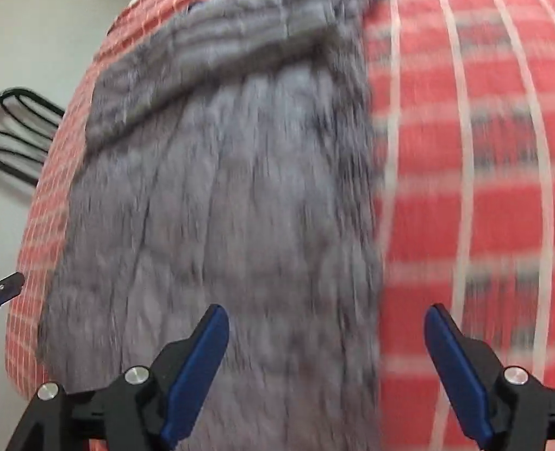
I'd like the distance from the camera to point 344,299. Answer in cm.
about 16.8 centimeters
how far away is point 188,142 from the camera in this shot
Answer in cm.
about 27.6 centimeters
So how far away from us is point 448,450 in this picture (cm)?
about 12.5 centimeters
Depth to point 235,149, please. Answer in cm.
about 24.4 centimeters
